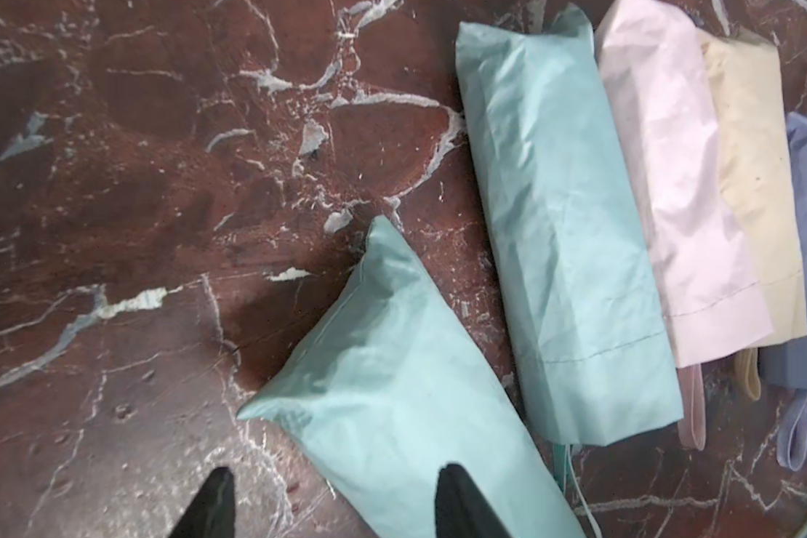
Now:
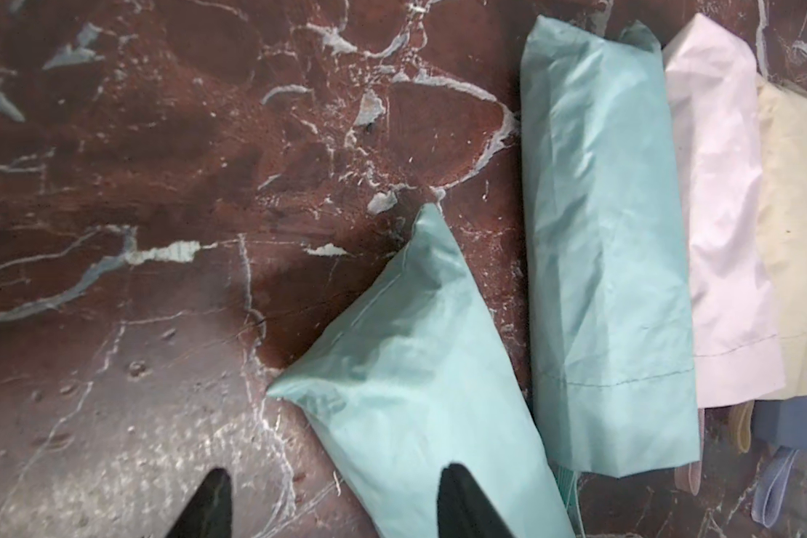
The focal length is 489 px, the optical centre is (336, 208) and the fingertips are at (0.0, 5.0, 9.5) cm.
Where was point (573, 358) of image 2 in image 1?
[545, 337]
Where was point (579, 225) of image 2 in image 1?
[530, 212]
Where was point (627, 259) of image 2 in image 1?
[581, 237]
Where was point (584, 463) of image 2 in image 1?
[571, 436]
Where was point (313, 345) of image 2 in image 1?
[284, 365]
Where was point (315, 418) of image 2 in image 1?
[290, 433]
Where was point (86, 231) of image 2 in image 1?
[58, 296]
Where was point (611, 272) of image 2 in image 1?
[567, 252]
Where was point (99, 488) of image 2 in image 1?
[103, 523]
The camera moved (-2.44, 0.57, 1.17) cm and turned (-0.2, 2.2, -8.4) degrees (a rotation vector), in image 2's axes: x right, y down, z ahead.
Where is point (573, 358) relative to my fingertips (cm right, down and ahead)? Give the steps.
Same point in image 1: (545, 337)
Lens distortion: small
Without the rotation = (545, 337) rotated by (0.2, -2.2, 8.4) degrees = (503, 361)
Shift in x = 503 − 573 = -70 px
Pixels from centre = 503 − 336 = 167 px
Depth = (focal length × move right − pixels from centre × move ahead) ÷ shift = (489 × (-2.44) − 167 × 1.17) ÷ (-70) = (-1193.16 − 195.39) ÷ (-70) = -1388.55 ÷ (-70) = 19.8 cm
Right of the camera ≈ 9.6 cm
Down from the camera ≈ 5.7 cm
Offset = (right, down, depth) − fingertips = (9.6, 5.7, 19.8) − (0.0, 5.0, 9.5) = (9.6, 0.7, 10.3) cm
Between the fingers? no
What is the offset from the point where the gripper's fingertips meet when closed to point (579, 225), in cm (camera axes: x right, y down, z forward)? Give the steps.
Same point in image 1: (530, 212)
Lens distortion: small
Without the rotation = (530, 212) rotated by (0.2, -2.2, 8.4) degrees = (506, 237)
Shift in x = 506 − 579 = -73 px
Pixels from centre = 506 − 336 = 170 px
Depth = (focal length × move right − pixels from centre × move ahead) ÷ shift = (489 × (-2.44) − 170 × 1.17) ÷ (-73) = (-1193.16 − 198.9) ÷ (-73) = -1392.06 ÷ (-73) = 19.1 cm
Right of the camera = (x − centre x) × depth ÷ focal length = (579 − 336) × 19.1 ÷ 489 = 9.5 cm
Down from the camera = (y − centre y) × depth ÷ focal length = (225 − 208) × 19.1 ÷ 489 = 0.7 cm
Offset = (right, down, depth) − fingertips = (9.5, 0.7, 19.1) − (0.0, 5.0, 9.5) = (9.5, -4.3, 9.6) cm
Between the fingers? no
